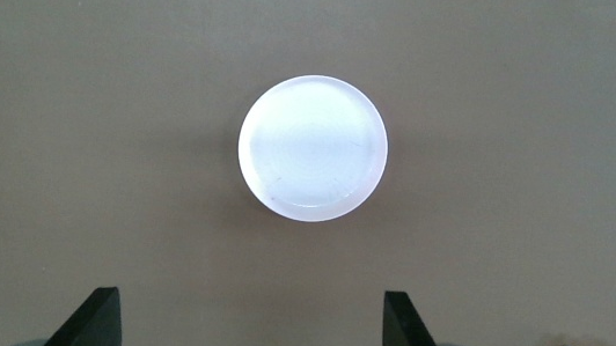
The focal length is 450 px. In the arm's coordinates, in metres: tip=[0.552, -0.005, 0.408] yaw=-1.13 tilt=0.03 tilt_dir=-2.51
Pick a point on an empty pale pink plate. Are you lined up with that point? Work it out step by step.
Empty pale pink plate: pixel (312, 148)
Going straight down, the gripper lands at: (271, 139)
Offset right in the image: about 0.050 m
Offset up in the image: about -0.013 m
Image right, in the arm's axes = (cos(yaw), sin(yaw)) = (cos(-1.13), sin(-1.13)) = (0.427, -0.904)
Image up, in the arm's axes = (-sin(yaw), cos(yaw)) = (0.904, 0.427)
Move = offset right * image right + offset up * image up = 0.050 * (0.427, -0.904) + (-0.013) * (0.904, 0.427) = (0.010, -0.051) m
New position = tip + move = (0.552, -0.005) + (0.010, -0.051) = (0.562, -0.056) m
Length of the move = sqrt(0.010^2 + (-0.051)^2) = 0.052 m
Lined up (within 0.02 m)? 0.052 >= 0.02, so no
